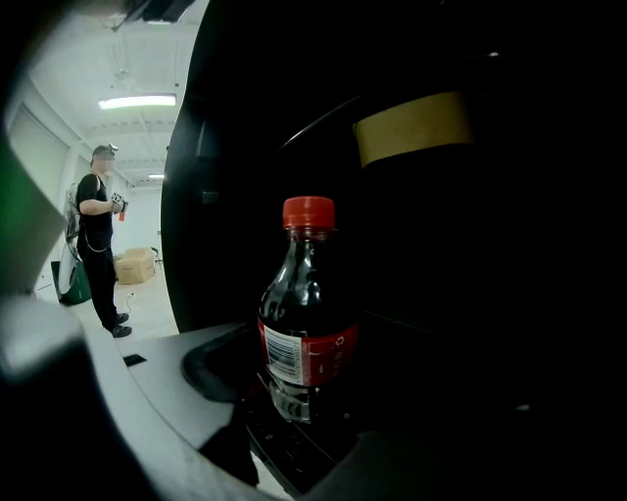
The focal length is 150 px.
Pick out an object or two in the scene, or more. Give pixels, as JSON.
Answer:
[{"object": "soda bottle", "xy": [304, 322]}, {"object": "fridge", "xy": [471, 245]}]

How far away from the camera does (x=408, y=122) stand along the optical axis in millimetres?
74

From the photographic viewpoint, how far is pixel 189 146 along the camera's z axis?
0.462 feet
